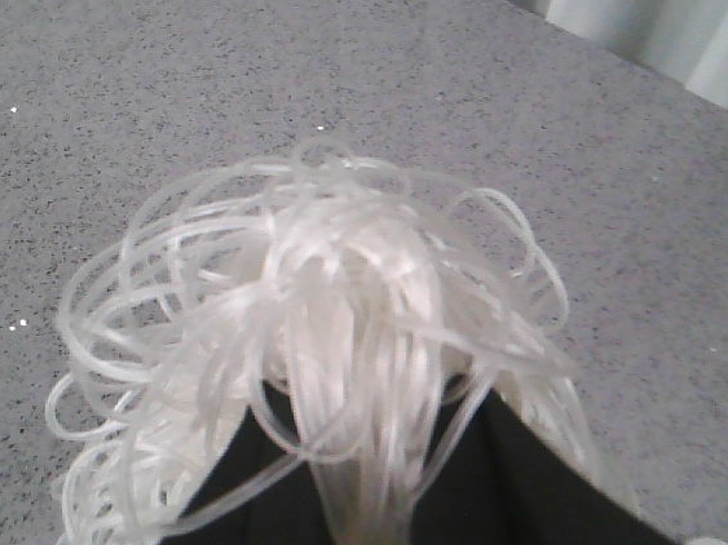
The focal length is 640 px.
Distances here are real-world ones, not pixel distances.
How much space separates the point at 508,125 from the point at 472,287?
390 millimetres

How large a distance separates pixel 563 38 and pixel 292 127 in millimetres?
248

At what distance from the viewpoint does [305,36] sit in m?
0.528

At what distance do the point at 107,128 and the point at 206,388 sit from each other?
0.397 meters

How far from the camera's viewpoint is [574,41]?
533 mm

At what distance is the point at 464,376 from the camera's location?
0.321ft

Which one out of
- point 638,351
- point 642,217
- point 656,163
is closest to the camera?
point 638,351

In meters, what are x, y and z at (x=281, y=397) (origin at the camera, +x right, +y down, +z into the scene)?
(-0.013, 0.019, 0.097)

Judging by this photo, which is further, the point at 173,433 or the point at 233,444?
the point at 173,433

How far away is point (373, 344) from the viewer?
0.098 meters

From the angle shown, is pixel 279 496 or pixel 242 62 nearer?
pixel 279 496

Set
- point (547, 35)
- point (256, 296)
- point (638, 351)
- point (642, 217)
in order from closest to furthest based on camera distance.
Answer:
point (256, 296) → point (638, 351) → point (642, 217) → point (547, 35)

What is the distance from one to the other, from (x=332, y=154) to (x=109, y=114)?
171 mm

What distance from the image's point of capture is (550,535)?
0.071 metres

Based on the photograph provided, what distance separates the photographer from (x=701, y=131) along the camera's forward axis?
0.476 meters

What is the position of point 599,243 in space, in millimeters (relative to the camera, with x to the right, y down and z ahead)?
(152, -19, 415)

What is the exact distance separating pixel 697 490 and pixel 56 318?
0.356 m

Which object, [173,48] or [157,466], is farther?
[173,48]

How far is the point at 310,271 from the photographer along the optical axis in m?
0.107

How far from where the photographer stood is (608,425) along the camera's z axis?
0.347 metres

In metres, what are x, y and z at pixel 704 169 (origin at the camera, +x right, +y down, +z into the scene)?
(0.240, -0.073, 0.454)

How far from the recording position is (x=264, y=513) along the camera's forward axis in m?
0.077
